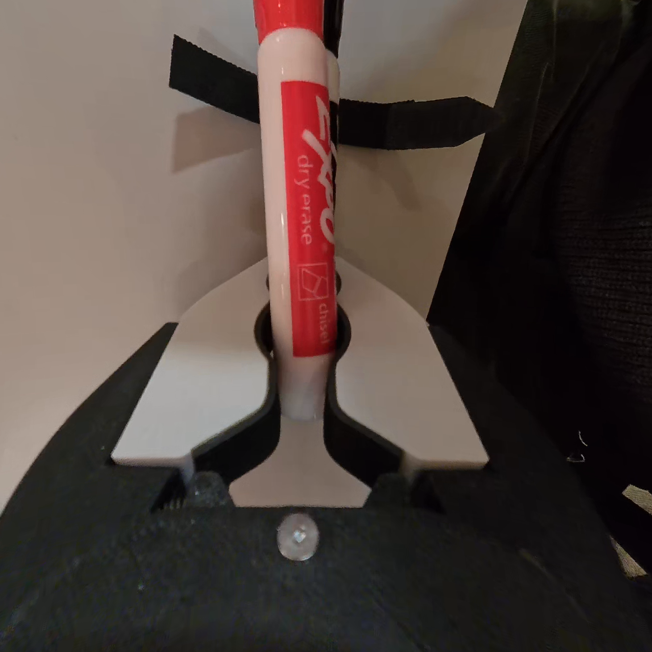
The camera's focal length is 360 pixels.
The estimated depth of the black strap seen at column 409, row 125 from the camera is 16 centimetres.
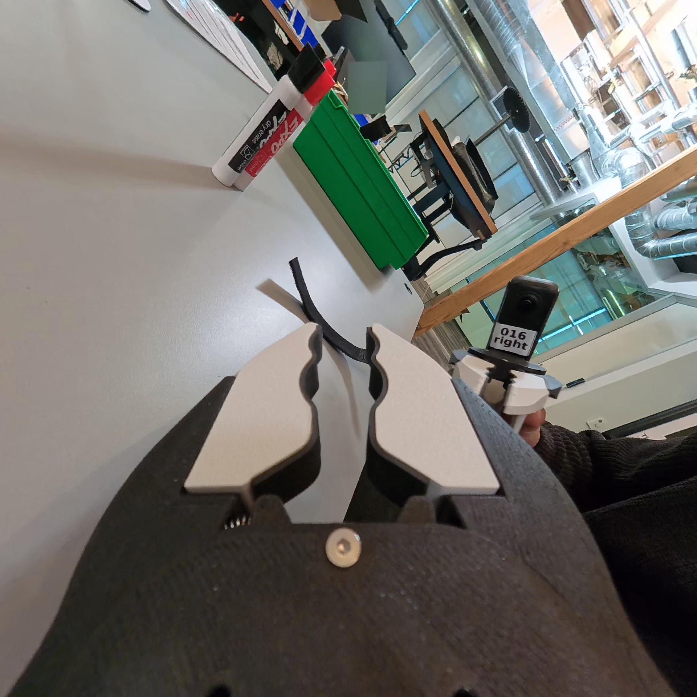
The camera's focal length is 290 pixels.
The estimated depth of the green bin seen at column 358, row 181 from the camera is 50 centimetres.
